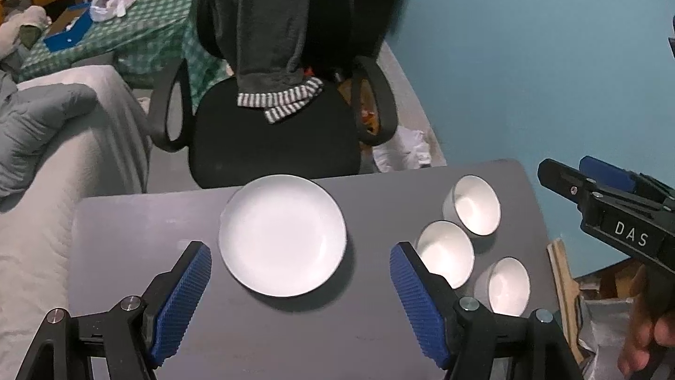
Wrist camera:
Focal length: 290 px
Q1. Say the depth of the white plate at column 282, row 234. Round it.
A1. ~42 centimeters

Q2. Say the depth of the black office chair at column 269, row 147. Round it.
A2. ~76 centimeters

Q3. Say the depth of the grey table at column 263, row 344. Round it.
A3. ~35 centimeters

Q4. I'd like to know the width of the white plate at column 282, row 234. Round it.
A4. ~18 centimeters

